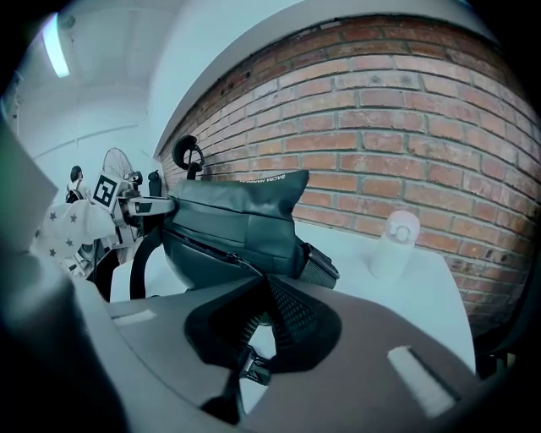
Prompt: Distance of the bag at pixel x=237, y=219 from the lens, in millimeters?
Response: Its depth is about 153 millimetres.

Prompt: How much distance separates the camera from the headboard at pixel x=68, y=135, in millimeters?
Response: The camera can't see the headboard from here.

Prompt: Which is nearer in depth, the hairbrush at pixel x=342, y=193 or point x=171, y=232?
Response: No hairbrush in view, so I can't say.

